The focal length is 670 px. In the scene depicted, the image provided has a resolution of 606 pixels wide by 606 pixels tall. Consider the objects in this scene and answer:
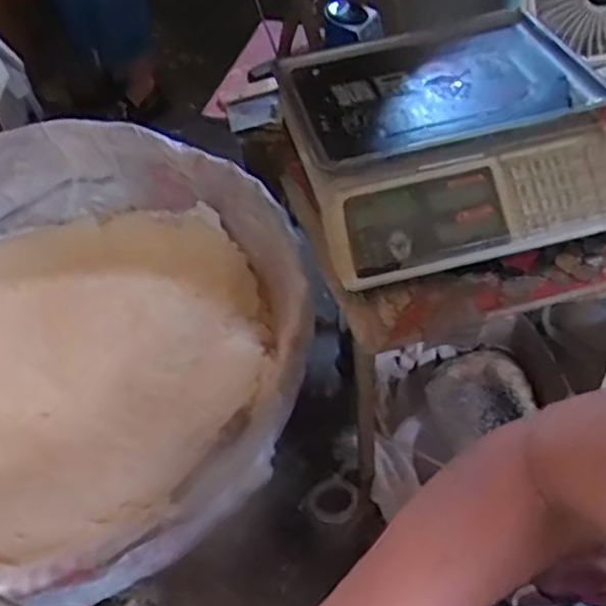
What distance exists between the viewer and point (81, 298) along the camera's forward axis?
1092mm

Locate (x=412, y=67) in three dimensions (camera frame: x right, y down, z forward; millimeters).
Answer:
(135, -291, 832)

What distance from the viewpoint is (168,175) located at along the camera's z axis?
3.803ft

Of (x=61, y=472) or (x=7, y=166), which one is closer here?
(x=61, y=472)

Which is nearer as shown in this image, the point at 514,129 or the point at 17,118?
the point at 514,129

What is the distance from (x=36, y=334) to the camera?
1038 mm

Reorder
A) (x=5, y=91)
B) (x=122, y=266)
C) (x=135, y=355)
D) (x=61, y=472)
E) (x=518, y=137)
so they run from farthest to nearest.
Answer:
(x=5, y=91) → (x=122, y=266) → (x=135, y=355) → (x=61, y=472) → (x=518, y=137)

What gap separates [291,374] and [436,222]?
9.74 inches

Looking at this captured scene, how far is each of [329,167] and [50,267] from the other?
0.613 metres

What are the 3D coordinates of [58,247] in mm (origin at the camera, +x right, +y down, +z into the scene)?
(-418, -94, 1163)

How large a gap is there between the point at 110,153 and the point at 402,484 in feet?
2.401

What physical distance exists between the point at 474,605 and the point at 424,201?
1.369 feet

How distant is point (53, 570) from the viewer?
2.103 feet

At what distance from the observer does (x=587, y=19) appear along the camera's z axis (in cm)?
110.1

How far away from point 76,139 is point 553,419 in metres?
0.999

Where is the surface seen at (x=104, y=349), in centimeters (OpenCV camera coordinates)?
(-29.6, 6.9, 100.8)

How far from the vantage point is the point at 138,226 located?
1.196 metres

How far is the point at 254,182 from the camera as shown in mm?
1052

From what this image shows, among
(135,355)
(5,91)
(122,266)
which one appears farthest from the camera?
(5,91)

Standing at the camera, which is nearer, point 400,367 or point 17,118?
point 400,367

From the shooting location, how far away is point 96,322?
1.048 meters

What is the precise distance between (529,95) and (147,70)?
1605 millimetres

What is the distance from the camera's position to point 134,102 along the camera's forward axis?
2.071 metres
